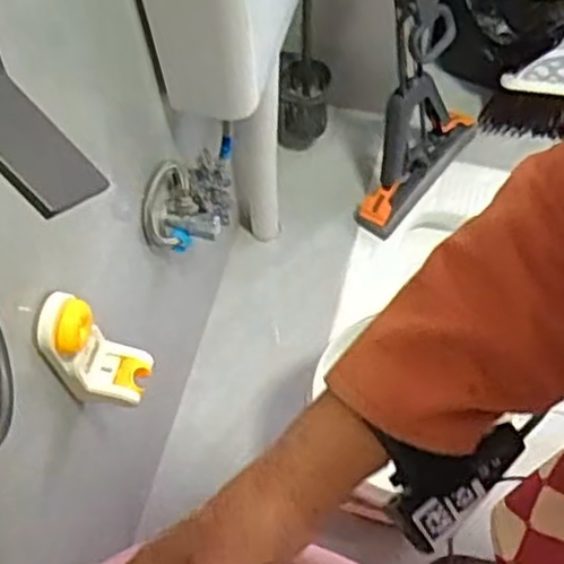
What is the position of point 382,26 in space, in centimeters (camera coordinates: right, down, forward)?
(16.8, -42.4, 139.1)

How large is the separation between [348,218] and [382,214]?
3.21 inches

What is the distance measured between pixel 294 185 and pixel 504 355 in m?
1.178

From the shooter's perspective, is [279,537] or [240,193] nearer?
[279,537]

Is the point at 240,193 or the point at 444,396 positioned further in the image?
the point at 240,193

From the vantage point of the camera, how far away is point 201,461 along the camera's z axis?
1.282 meters

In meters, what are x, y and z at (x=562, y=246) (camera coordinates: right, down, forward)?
(0.114, -0.014, 0.334)

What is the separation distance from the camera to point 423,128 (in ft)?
5.043

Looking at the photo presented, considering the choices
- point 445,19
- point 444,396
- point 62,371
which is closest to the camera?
point 444,396

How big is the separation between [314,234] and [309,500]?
115.8 centimetres

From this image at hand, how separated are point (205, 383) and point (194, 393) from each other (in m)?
0.025

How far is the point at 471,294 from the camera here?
1.106 ft

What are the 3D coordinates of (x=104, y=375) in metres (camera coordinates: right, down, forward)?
(-0.183, 0.097, 0.827)

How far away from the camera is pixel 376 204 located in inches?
57.21

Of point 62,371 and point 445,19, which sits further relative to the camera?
point 445,19

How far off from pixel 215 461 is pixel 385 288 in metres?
0.446

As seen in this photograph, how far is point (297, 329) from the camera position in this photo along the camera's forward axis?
56.03 inches

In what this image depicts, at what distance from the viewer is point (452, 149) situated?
1.513 m

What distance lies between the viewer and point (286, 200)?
1482mm

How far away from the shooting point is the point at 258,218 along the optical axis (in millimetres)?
1514

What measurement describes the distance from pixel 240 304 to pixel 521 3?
0.702m

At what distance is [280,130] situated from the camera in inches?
57.58

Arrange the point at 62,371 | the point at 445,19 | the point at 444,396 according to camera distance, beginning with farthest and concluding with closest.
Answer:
the point at 445,19 > the point at 62,371 > the point at 444,396
